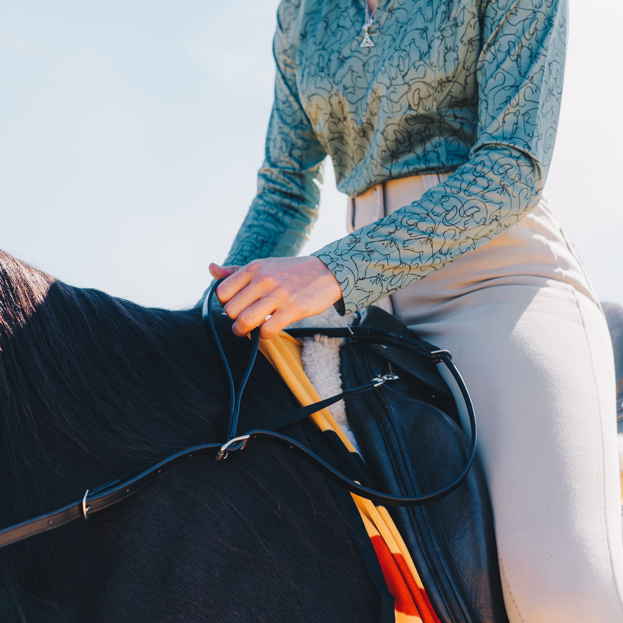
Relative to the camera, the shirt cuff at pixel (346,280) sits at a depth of 107 cm.
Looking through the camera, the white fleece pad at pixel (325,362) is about 111 cm away.
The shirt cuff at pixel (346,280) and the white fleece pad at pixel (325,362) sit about 12 cm from each other.
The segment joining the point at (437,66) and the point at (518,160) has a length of 24 cm.
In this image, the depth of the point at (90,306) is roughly 97 cm.
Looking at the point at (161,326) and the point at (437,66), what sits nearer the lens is the point at (161,326).
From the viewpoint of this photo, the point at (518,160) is 114 cm away.
